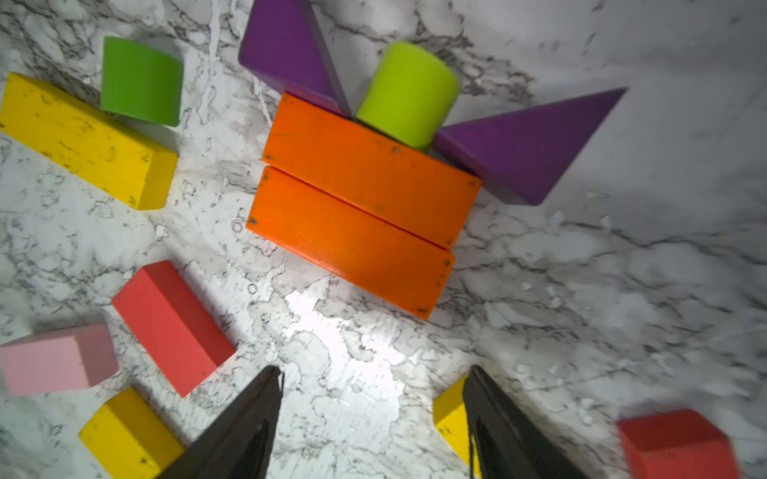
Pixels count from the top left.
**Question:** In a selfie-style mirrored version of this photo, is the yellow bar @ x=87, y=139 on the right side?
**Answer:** yes

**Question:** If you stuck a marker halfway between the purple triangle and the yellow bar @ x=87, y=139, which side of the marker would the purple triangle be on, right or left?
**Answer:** right

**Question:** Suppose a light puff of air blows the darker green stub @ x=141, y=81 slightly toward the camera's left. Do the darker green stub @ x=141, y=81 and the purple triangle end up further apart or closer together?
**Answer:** further apart

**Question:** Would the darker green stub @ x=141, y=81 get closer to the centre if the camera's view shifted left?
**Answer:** yes

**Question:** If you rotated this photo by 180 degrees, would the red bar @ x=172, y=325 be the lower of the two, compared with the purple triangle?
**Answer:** no

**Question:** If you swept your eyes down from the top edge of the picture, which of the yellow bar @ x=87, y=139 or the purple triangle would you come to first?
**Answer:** the purple triangle

